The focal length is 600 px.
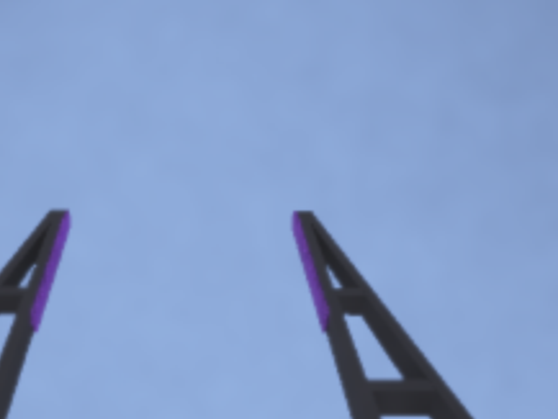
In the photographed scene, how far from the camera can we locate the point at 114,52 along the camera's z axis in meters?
0.33

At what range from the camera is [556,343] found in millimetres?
325

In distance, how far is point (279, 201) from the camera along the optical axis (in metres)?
0.32

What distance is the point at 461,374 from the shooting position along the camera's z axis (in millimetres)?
318

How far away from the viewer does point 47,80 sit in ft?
1.05

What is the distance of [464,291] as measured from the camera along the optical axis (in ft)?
1.06
